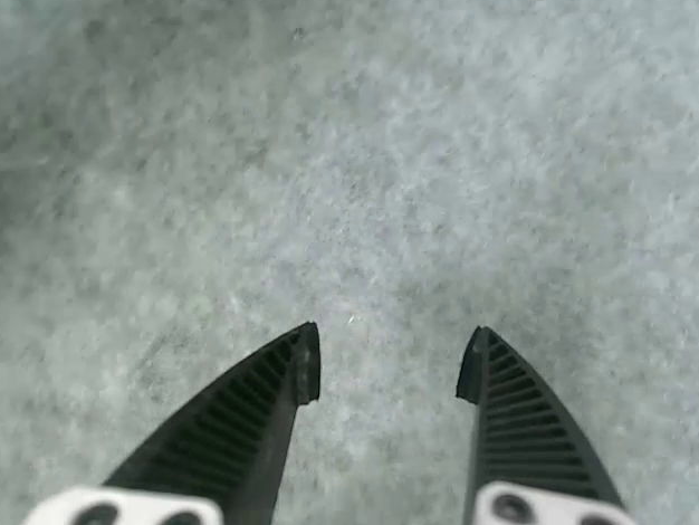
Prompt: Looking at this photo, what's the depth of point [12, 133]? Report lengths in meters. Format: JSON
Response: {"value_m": 0.192}

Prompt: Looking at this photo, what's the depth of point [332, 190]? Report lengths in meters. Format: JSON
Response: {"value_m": 0.218}

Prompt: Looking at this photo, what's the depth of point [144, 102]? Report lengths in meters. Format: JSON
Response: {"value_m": 0.198}

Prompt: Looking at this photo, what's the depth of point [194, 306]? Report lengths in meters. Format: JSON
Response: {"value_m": 0.215}

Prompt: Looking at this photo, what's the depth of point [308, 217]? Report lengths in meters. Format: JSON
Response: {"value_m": 0.218}

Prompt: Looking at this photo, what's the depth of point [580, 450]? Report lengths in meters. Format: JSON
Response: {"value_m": 0.088}

